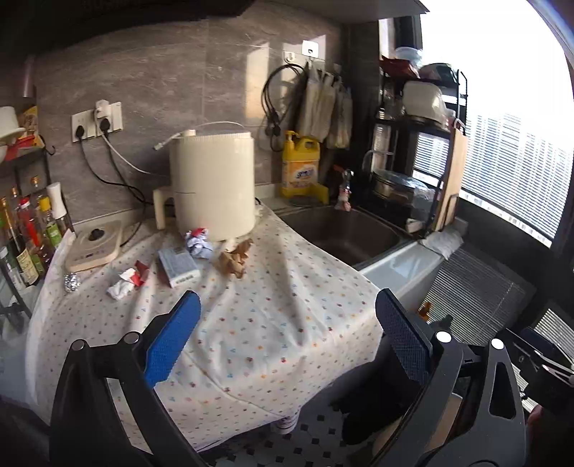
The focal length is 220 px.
**Question:** Locate a red-white wrapper and estimate the distance from the camera (cm).
**Answer:** (127, 282), 33.9 centimetres

**Question:** Guess how far the dotted tablecloth at (272, 315) is from the lens. [cm]
**Answer:** 33.7 centimetres

**Question:** Which is the more distant of the surface at (337, 204) and the crumpled white-blue wrapper?
**Answer:** the surface at (337, 204)

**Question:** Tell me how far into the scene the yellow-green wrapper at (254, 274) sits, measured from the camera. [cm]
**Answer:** yellow-green wrapper not found

